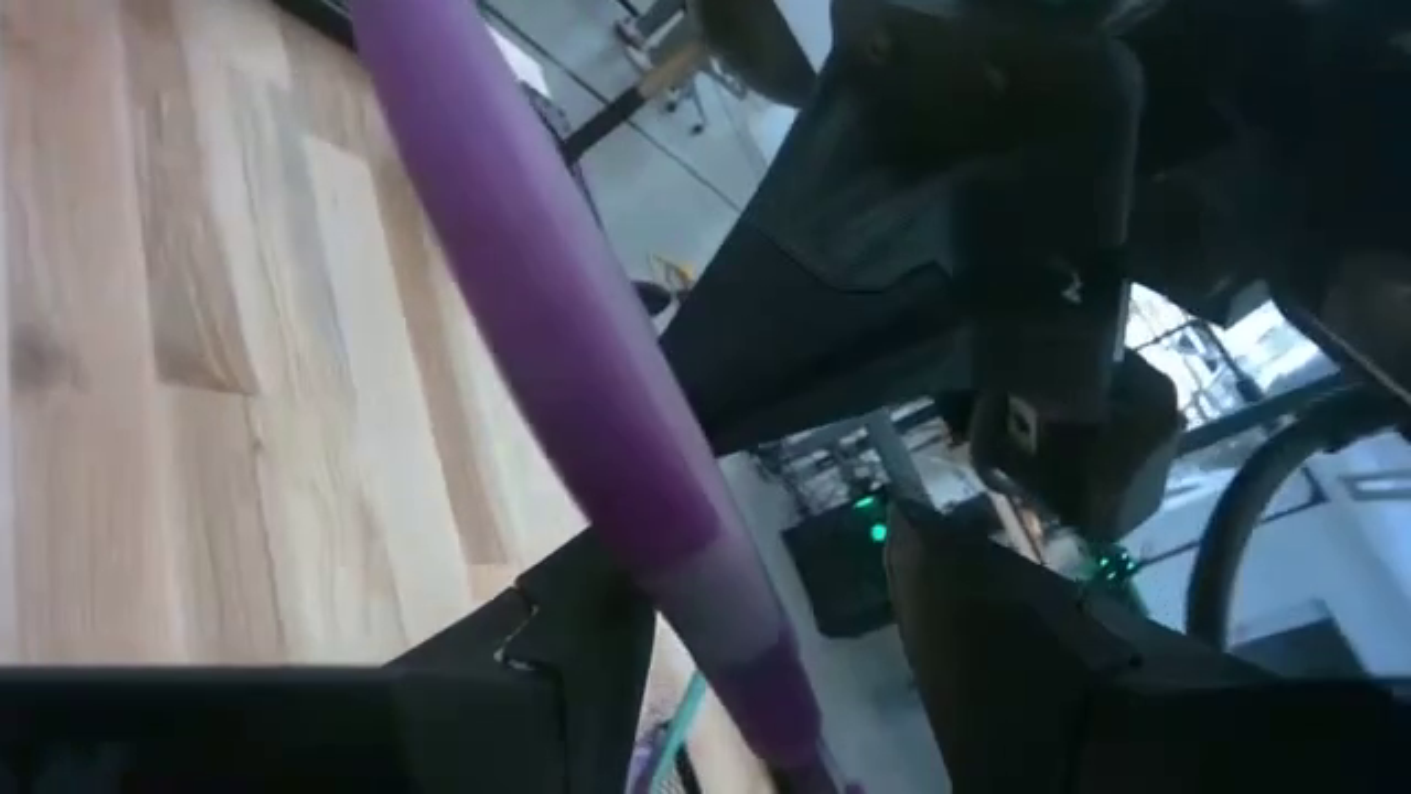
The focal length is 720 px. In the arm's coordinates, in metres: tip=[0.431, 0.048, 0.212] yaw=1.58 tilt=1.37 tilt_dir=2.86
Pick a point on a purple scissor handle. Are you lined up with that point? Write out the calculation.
Purple scissor handle: pixel (565, 309)
Spot straight below the gripper: below the image
Error right in the image ≈ -0.055 m
Error up in the image ≈ -0.020 m, after correcting for the viewing angle (in raw pixels, the point is above the landing spot)
Image right, in the arm's axes = (cos(yaw), sin(yaw)) = (cos(1.58), sin(1.58)) = (-0.009, 1.000)
Image up, in the arm's axes = (-sin(yaw), cos(yaw)) = (-1.000, -0.009)
Move = error right · image right + error up · image up = -0.055 · (-0.009, 1.000) + (-0.020) · (-1.000, -0.009) = (0.020, -0.055) m
New position = tip + move = (0.431, 0.048) + (0.020, -0.055) = (0.451, -0.007) m
Distance to move = √(0.020² + (-0.055)²) = 0.059 m
Lined up (within 0.02 m)? 0.059 ≥ 0.02, so no
